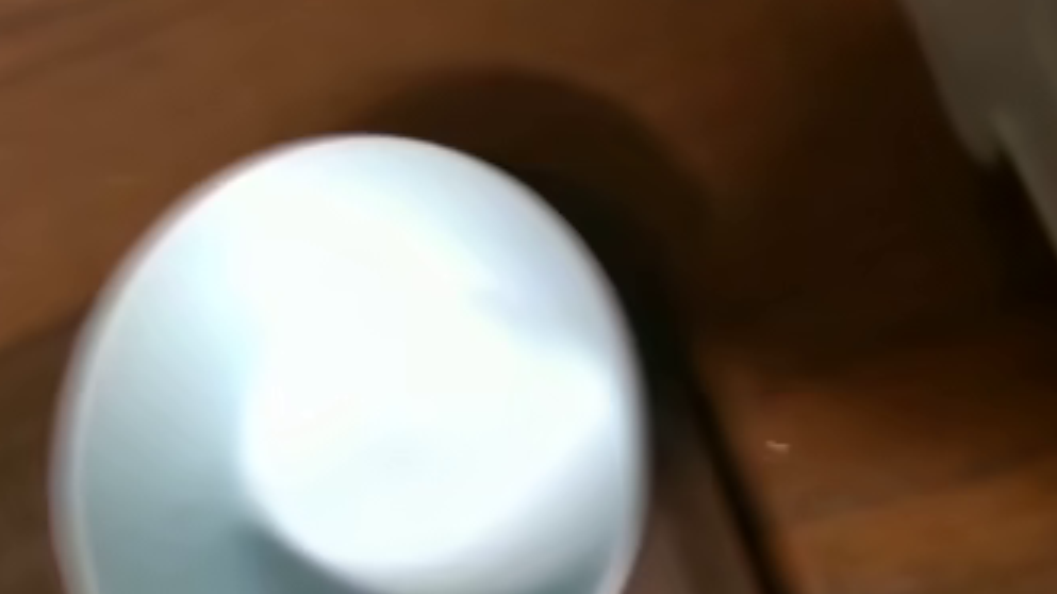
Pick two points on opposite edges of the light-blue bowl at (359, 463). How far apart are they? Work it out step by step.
True size ~ 12.1 cm
Edge pixels: (55, 463), (646, 463)
Apparent size = 646 - 55 = 591 px
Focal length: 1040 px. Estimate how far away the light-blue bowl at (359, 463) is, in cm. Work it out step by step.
Distance from the camera = focal length * true size / apparent size = 1040 * 12.1 / 591 = 21.3 cm
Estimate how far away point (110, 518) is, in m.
0.216
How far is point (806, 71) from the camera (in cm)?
21.4
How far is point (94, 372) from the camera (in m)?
0.215
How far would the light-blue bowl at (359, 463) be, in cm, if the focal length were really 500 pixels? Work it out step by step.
Distance from the camera = focal length * true size / apparent size = 500 * 12.1 / 591 = 10.2 cm
